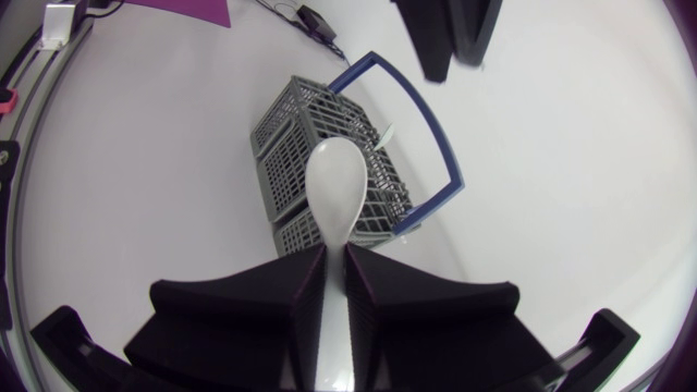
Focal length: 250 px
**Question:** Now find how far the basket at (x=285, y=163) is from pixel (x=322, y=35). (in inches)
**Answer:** Somewhere around 35.1in.

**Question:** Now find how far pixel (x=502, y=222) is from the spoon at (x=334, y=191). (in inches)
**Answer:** Somewhere around 27.4in.

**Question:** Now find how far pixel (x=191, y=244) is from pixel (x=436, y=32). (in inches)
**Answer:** Somewhere around 10.6in.

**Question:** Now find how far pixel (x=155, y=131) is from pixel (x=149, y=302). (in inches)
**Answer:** Somewhere around 7.8in.

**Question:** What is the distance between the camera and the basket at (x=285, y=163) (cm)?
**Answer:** It's 28.5cm away.

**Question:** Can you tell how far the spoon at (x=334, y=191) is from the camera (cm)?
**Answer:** Maybe 10.6cm.

